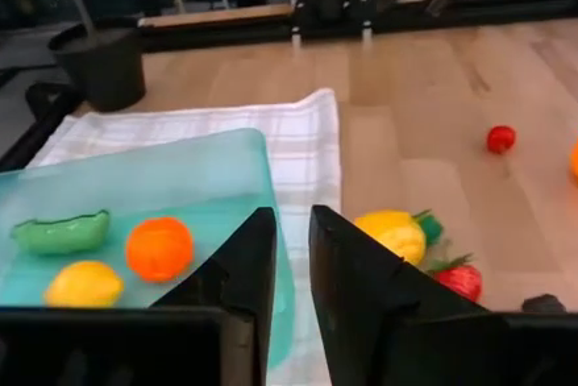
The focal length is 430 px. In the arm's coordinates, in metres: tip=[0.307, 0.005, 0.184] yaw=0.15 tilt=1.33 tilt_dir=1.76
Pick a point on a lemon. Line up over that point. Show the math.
Lemon: at (83, 287)
Going straight down, the gripper lands: below the picture
Offset right in the picture ~ -0.153 m
Offset up in the picture ~ 0.114 m
Picture right, in the arm's axes = (cos(yaw), sin(yaw)) = (cos(0.15), sin(0.15)) = (0.989, 0.149)
Picture up, in the arm's axes = (-sin(yaw), cos(yaw)) = (-0.149, 0.989)
Move = offset right * picture right + offset up * picture up = -0.153 * (0.989, 0.149) + 0.114 * (-0.149, 0.989) = (-0.168, 0.090) m
Target = tip + move = (0.307, 0.005) + (-0.168, 0.090) = (0.139, 0.095) m
Length of the move = sqrt((-0.168)**2 + 0.090**2) = 0.191 m
Already lined up (within 0.02 m)? 0.191 >= 0.02, so no
